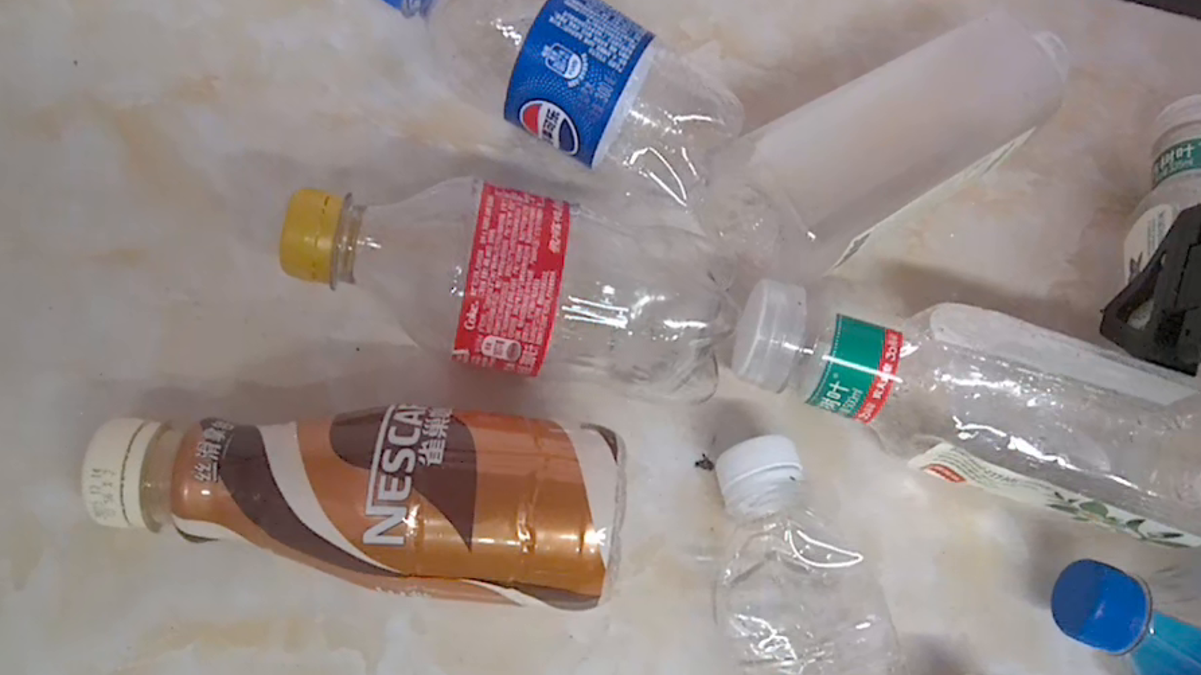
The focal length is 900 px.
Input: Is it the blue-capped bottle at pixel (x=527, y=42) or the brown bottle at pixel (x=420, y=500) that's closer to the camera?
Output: brown bottle
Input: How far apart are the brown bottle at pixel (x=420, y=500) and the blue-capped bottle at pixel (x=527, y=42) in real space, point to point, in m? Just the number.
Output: 0.171
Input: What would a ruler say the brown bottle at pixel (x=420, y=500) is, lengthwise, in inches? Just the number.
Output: 6.4
